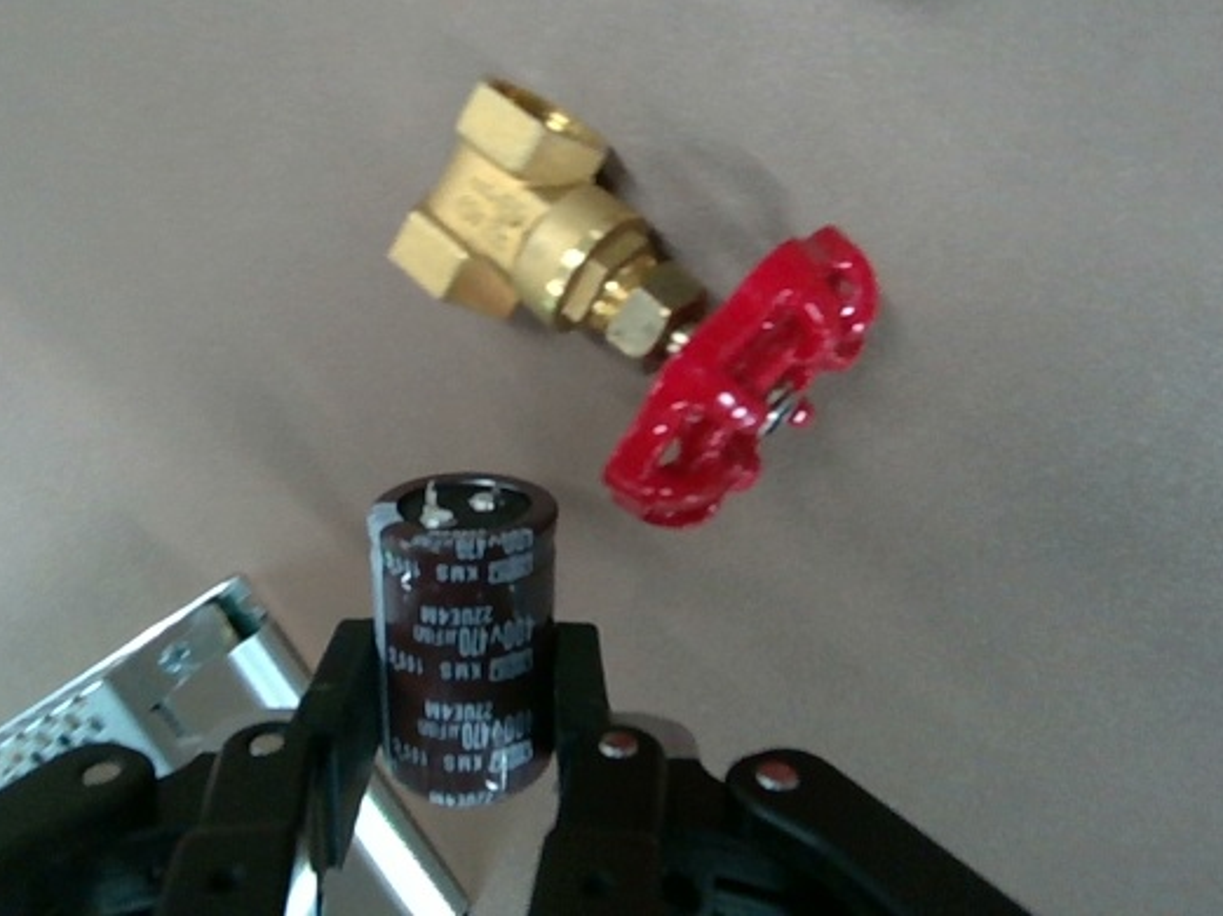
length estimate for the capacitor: 5.3 cm
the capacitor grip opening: 2.8 cm
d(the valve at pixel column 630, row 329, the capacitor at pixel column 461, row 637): 5.3 cm
